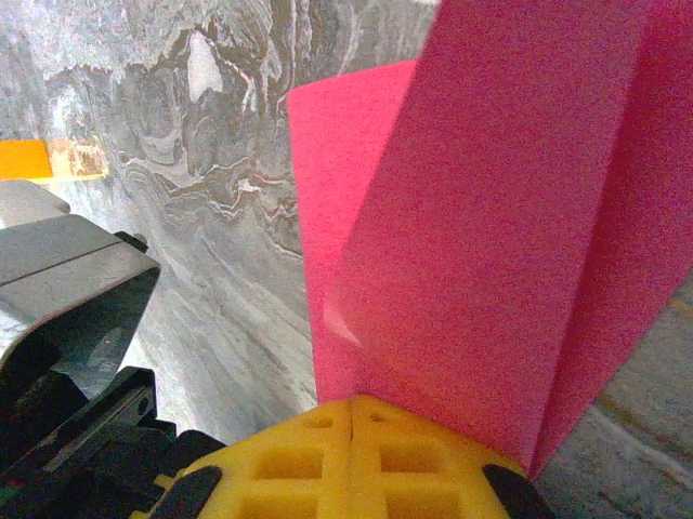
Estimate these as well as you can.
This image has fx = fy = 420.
Give me the side offset to the paper seen at column 466, row 216, measured from the fingertips. Answer: Right: 1.5 centimetres
